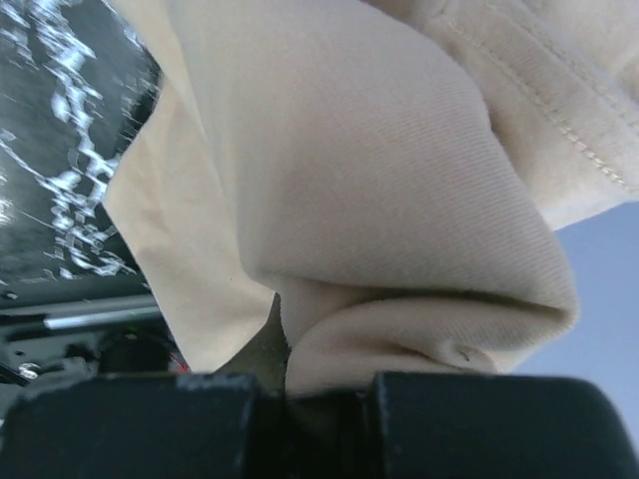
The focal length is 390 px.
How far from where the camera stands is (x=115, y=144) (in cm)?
28.1

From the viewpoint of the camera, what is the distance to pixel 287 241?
3.47 inches

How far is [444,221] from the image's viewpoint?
0.078 metres

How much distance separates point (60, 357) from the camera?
36.0 cm

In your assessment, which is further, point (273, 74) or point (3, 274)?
point (3, 274)

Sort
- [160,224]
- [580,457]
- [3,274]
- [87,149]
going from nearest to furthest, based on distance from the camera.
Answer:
1. [580,457]
2. [160,224]
3. [87,149]
4. [3,274]

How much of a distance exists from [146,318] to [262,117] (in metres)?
0.324

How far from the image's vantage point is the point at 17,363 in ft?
1.141

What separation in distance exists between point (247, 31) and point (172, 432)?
0.104 m

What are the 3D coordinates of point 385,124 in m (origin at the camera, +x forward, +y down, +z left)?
(0.086, -0.026, -0.014)

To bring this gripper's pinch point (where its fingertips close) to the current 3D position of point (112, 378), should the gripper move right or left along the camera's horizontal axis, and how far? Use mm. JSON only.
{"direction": "left", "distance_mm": 17}

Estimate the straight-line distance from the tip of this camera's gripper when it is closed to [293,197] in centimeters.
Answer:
6.8

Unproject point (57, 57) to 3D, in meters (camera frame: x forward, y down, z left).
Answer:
(0.243, -0.117, 0.167)

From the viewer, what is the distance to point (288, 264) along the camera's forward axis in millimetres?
88

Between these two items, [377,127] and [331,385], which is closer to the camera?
[331,385]

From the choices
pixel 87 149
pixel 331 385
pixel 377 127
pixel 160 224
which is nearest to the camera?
pixel 331 385

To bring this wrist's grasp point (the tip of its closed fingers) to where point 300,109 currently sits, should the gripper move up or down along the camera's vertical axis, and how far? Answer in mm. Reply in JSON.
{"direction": "up", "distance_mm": 51}

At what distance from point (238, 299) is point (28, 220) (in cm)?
19.8

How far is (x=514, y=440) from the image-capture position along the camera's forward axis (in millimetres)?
30

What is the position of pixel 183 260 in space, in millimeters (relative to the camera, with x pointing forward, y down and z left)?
(223, 10, 80)

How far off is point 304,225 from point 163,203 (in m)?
0.153

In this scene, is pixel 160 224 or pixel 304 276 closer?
pixel 304 276

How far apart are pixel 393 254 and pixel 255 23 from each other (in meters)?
0.074

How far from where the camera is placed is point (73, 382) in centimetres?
3.4

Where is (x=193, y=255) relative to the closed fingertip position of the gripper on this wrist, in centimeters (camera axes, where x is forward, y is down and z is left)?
(6.9, -1.3, 7.1)

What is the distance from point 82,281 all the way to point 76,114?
14.5 cm

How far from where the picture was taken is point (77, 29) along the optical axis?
0.783 feet
